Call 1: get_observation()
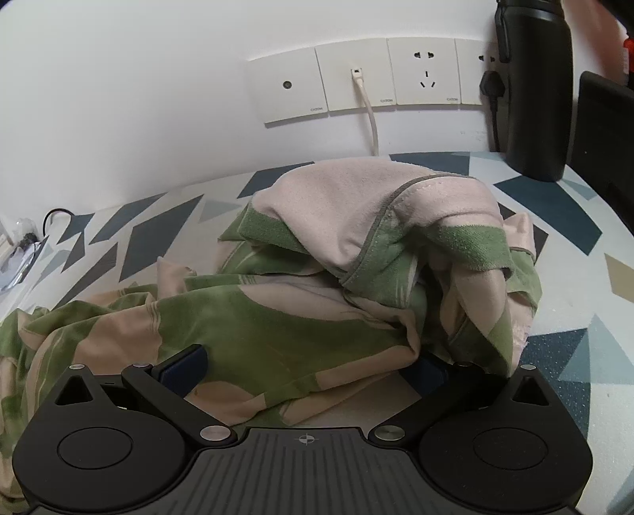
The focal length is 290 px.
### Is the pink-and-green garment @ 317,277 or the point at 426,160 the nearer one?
The pink-and-green garment @ 317,277.

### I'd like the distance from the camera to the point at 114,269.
11.7 in.

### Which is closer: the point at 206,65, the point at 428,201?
The point at 428,201.

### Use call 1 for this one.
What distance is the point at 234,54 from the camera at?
11.3 in.

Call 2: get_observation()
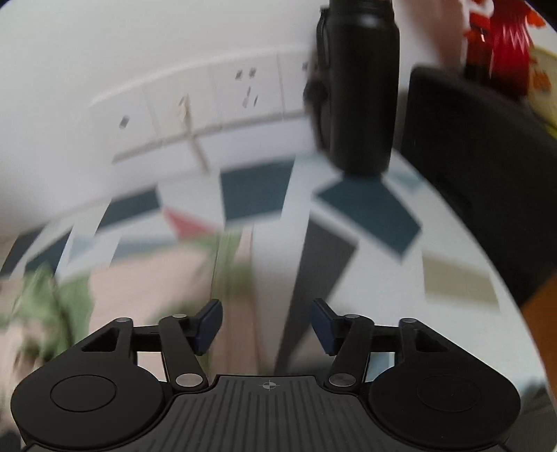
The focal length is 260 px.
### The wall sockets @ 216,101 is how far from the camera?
11.5 in.

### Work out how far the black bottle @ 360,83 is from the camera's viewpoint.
8.8 in.

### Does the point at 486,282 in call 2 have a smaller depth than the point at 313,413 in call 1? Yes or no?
No.

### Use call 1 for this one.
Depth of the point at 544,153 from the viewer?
8.9 in.

